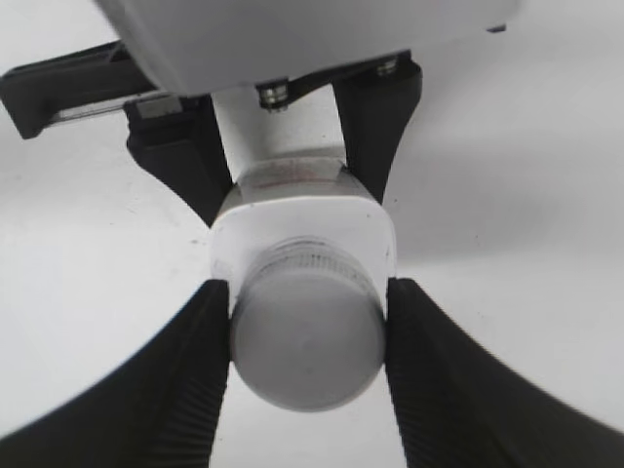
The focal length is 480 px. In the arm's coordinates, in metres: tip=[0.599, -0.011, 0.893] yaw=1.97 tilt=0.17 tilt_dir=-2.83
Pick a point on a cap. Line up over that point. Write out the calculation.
Cap: pixel (307, 341)
Going straight down, the gripper lands at: (309, 316)
Error right in the image ≈ -0.001 m
Error up in the image ≈ -0.002 m
Image right, in the arm's axes = (cos(yaw), sin(yaw)) = (cos(1.97), sin(1.97)) = (-0.389, 0.921)
Image up, in the arm's axes = (-sin(yaw), cos(yaw)) = (-0.921, -0.389)
Move = error right · image right + error up · image up = -0.001 · (-0.389, 0.921) + (-0.002) · (-0.921, -0.389) = (0.002, 0.000) m
Target = tip + move = (0.599, -0.011) + (0.002, 0.000) = (0.601, -0.011) m
Length of the move = √(0.002² + 0.000²) = 0.002 m
Lined up to begin with (within 0.02 m)? 0.002 < 0.02, so yes
